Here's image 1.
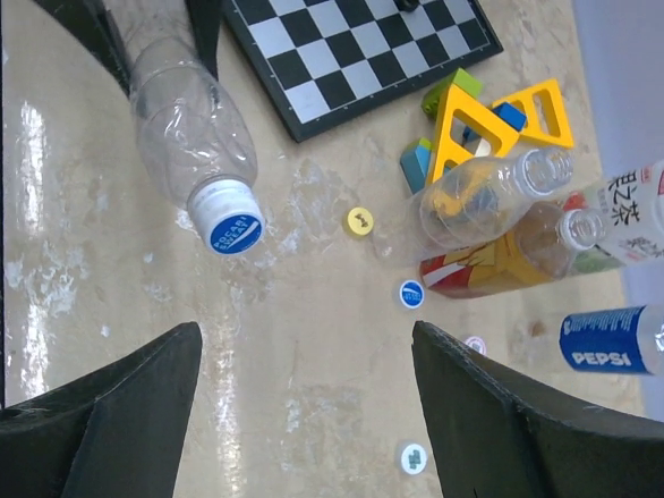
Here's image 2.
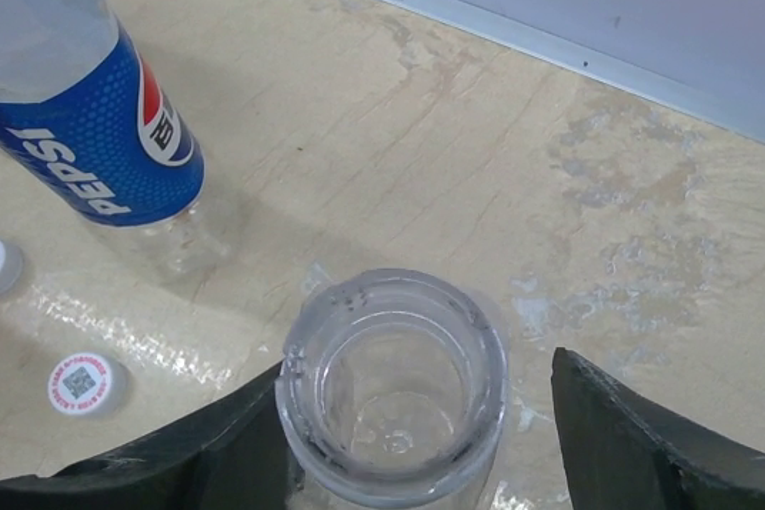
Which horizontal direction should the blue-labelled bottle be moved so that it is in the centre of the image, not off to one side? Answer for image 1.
left

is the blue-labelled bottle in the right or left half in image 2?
left

